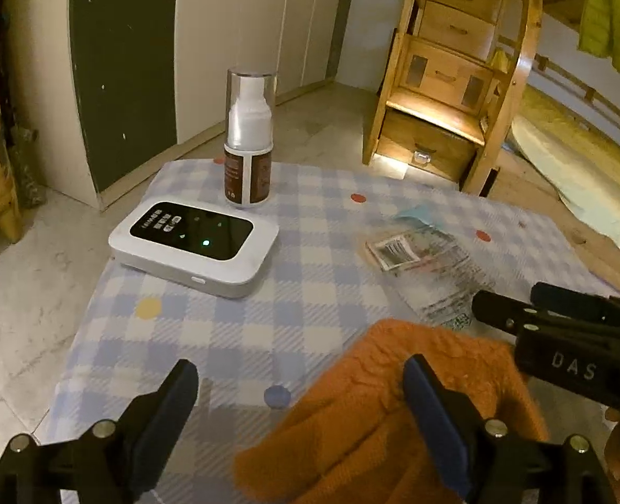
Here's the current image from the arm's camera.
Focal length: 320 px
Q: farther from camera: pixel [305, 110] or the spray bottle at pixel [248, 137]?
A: Pixel [305, 110].
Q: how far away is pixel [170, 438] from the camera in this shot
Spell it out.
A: Eight centimetres.
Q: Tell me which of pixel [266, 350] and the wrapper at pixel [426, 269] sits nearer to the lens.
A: Pixel [266, 350].
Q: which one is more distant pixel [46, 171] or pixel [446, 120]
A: Pixel [446, 120].
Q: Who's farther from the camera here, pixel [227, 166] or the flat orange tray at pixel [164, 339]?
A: Not visible.
